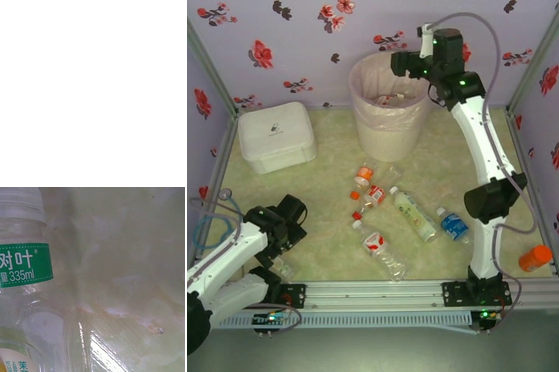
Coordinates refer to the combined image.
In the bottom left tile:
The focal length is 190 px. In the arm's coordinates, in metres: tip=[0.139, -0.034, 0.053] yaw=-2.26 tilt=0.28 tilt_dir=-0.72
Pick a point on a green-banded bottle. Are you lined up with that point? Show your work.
Green-banded bottle: pixel (10, 306)
Spot straight below the gripper: (100, 328)
Error right in the image ≈ -0.043 m
Error up in the image ≈ 0.027 m
Image right, in the arm's axes = (cos(yaw), sin(yaw)) = (cos(-2.26), sin(-2.26)) = (-0.636, -0.772)
Image up, in the arm's axes = (-sin(yaw), cos(yaw)) = (0.772, -0.636)
Move = error right × image right + error up × image up = -0.043 × (-0.636, -0.772) + 0.027 × (0.772, -0.636) = (0.048, 0.016) m
Goal = tip + move = (0.139, -0.034) + (0.048, 0.016) = (0.187, -0.018) m
Distance to move = √(0.048² + 0.016²) = 0.051 m
Lined up (within 0.02 m)? 0.051 ≥ 0.02, so no
